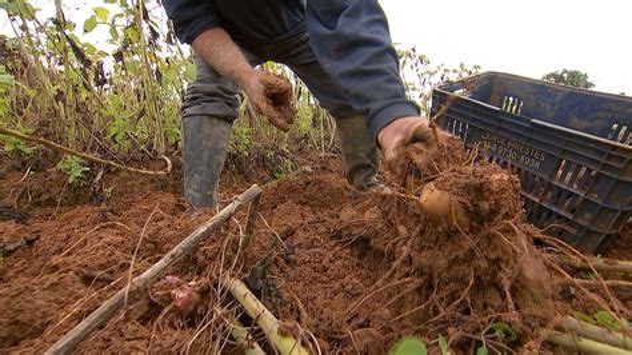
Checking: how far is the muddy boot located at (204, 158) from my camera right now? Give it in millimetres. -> approx. 1665 mm
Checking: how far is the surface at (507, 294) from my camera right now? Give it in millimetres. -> approx. 1033 mm
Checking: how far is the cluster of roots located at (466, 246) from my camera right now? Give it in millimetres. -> approx. 1053 mm
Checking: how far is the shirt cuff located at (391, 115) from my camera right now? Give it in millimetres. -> approx. 1145 mm
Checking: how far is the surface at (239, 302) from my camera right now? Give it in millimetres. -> approx. 1156 mm
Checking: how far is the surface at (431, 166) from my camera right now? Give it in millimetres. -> approx. 1113 mm
